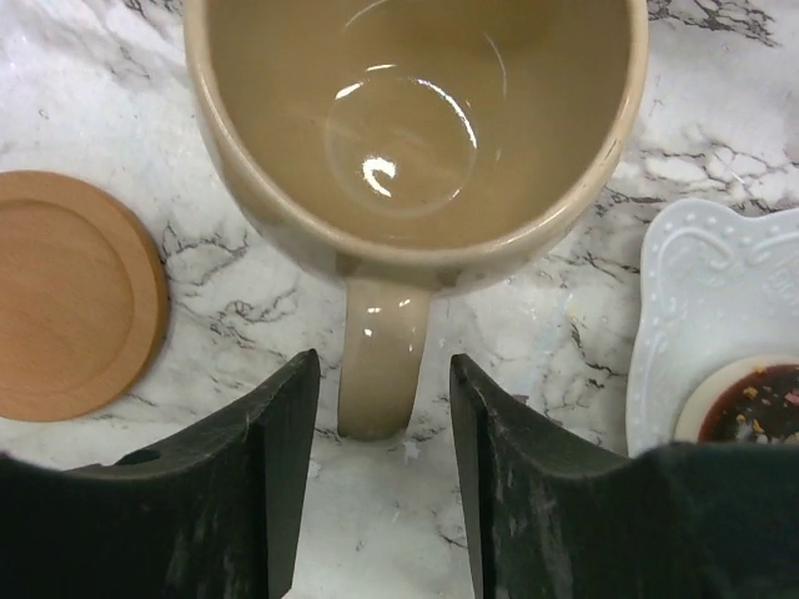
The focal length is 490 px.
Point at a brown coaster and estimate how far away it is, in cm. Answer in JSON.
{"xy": [69, 293], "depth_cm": 17.4}
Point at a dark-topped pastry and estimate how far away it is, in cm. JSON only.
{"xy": [749, 406], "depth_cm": 16.5}
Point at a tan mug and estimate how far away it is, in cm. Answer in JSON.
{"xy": [412, 125], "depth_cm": 16.8}
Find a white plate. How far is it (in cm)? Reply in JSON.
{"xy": [712, 300], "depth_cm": 18.5}
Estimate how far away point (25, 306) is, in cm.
17.4
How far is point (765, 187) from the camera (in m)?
0.191
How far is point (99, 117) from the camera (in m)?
0.176
